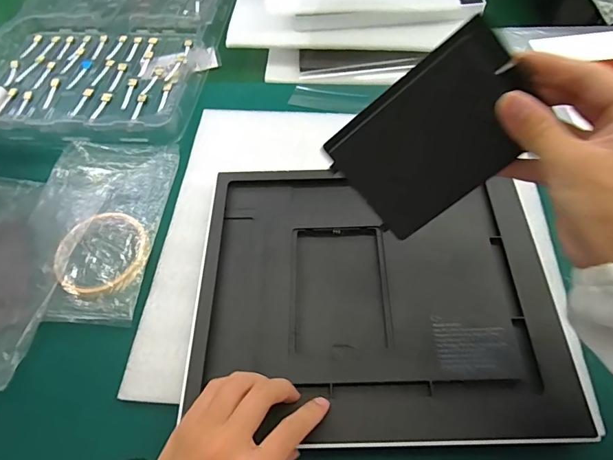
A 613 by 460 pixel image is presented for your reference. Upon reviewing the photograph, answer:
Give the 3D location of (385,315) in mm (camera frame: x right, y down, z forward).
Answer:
(66, 71, 342)

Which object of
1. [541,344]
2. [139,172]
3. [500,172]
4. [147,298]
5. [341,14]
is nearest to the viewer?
[500,172]

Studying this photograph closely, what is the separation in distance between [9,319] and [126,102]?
0.949 ft

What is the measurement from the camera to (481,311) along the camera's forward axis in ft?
1.094

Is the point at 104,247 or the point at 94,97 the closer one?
the point at 104,247

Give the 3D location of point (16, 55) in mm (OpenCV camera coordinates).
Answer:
(-418, -252, 600)

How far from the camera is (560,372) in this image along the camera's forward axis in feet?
1.009

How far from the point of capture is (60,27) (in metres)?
0.632

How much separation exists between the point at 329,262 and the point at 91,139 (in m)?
0.323

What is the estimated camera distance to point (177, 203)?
437mm

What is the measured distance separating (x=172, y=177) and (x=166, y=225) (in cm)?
6.1

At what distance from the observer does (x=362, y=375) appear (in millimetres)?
318

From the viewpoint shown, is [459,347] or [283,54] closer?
[459,347]

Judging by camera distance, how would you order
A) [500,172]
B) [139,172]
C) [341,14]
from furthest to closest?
[341,14] > [139,172] > [500,172]

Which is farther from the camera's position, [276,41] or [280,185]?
[276,41]

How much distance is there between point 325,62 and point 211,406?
431 mm

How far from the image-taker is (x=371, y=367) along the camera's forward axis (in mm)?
320

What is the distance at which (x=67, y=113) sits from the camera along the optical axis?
20.50 inches

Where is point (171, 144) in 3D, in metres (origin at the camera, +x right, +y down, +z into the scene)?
(-0.156, -0.099, 0.479)

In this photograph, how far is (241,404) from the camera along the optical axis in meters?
0.272

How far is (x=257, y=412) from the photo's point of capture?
0.272 metres

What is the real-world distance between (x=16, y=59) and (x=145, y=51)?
7.11 inches

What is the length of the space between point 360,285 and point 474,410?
12.7 centimetres
